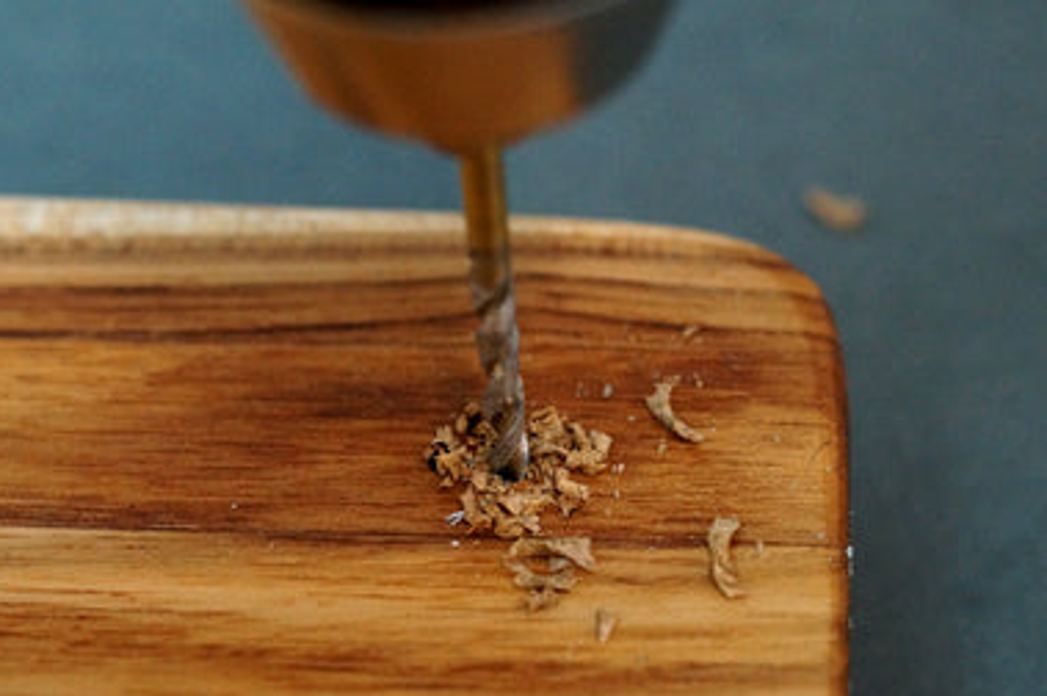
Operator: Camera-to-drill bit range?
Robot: ~0.33m.
